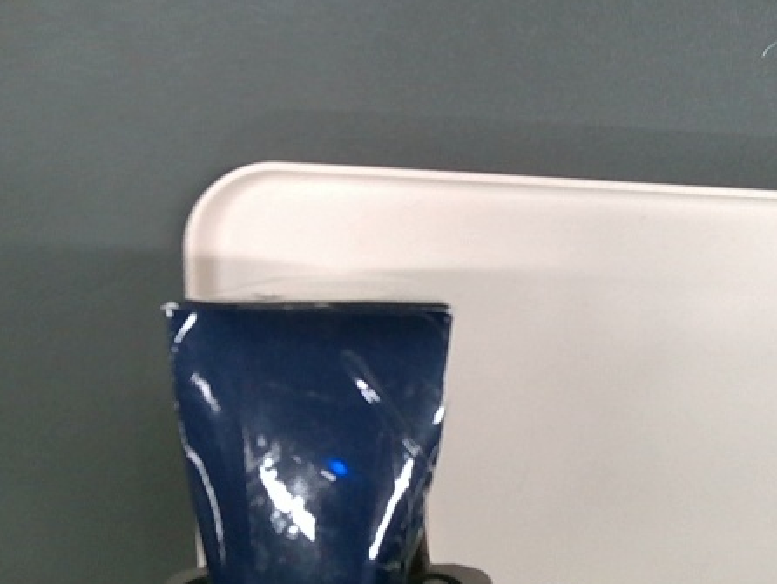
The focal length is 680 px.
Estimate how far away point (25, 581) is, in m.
0.28
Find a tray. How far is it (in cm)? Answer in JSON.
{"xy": [655, 407], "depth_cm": 26.8}
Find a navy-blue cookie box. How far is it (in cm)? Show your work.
Position in the image: (310, 457)
Opposite edges: (189, 477), (431, 479)
Apparent size = sqrt((431 - 189)**2 + (479 - 477)**2) = 242 px
Physical size ~ 3.7 cm
Depth = focal length * physical size / apparent size = 680 * 3.7 / 242 = 10.4 cm
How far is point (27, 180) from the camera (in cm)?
23.6
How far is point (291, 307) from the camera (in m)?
0.11
